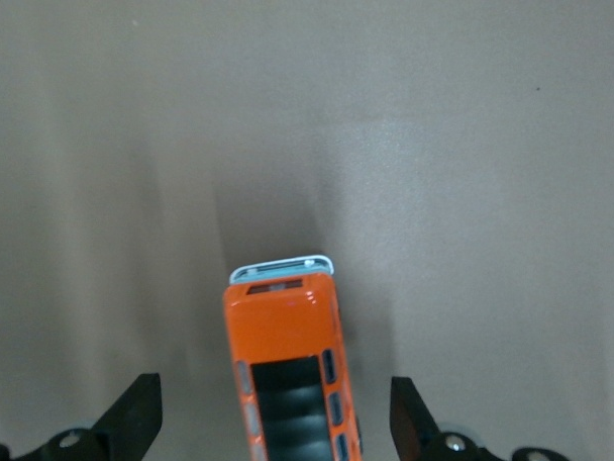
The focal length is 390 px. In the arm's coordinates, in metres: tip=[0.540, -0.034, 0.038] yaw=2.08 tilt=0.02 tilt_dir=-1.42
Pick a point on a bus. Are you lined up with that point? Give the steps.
Bus: pixel (288, 375)
Going straight down, the gripper lands at: (279, 386)
Error right in the image ≈ 0.004 m
Error up in the image ≈ 0.011 m
Image right, in the arm's axes = (cos(yaw), sin(yaw)) = (cos(2.08), sin(2.08)) = (-0.487, 0.873)
Image up, in the arm's axes = (-sin(yaw), cos(yaw)) = (-0.873, -0.487)
Move = error right · image right + error up · image up = 0.004 · (-0.487, 0.873) + 0.011 · (-0.873, -0.487) = (-0.012, -0.002) m
Target = tip + move = (0.540, -0.034) + (-0.012, -0.002) = (0.528, -0.036) m
Length of the move = √((-0.012)² + (-0.002)²) = 0.012 m
Lined up (within 0.02 m)? 0.012 < 0.02, so yes
